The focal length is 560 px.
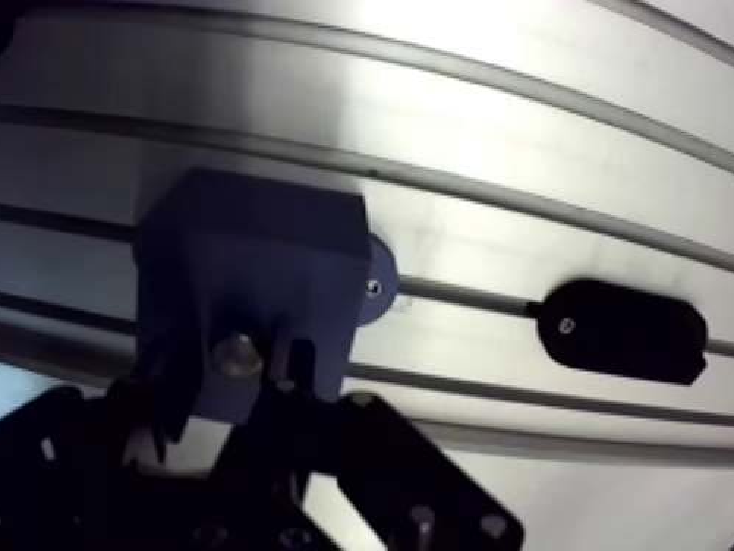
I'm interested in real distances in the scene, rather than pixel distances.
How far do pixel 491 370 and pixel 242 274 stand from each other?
15.2 centimetres

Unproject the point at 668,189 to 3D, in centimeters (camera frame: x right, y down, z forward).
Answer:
(14.6, -4.2, 24.0)

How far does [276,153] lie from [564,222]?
0.134 meters

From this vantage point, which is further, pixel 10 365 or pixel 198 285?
pixel 10 365

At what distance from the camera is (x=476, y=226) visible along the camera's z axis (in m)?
0.245

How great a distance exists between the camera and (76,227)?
241 millimetres

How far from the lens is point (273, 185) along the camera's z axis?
22.3 cm

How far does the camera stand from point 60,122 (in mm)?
220

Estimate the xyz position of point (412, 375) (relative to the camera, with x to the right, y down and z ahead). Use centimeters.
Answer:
(2.3, 5.1, 28.4)

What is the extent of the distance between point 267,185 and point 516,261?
11.7 cm

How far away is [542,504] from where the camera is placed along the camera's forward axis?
0.308 m

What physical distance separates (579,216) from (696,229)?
0.067 m

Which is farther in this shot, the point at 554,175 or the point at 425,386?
the point at 425,386

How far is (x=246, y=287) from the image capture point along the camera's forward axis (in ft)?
0.581

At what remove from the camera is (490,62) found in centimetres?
21.6

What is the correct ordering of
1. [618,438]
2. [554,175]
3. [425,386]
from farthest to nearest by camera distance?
[618,438] > [425,386] > [554,175]

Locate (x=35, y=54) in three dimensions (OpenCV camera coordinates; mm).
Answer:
(-144, -99, 202)

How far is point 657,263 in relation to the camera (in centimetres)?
25.6

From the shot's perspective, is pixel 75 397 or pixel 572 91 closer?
pixel 75 397

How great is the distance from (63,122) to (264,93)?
0.311ft

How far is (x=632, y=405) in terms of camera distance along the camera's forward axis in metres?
0.298

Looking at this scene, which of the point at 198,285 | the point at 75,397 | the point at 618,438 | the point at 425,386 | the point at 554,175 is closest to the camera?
the point at 75,397

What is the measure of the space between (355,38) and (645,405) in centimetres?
25.7
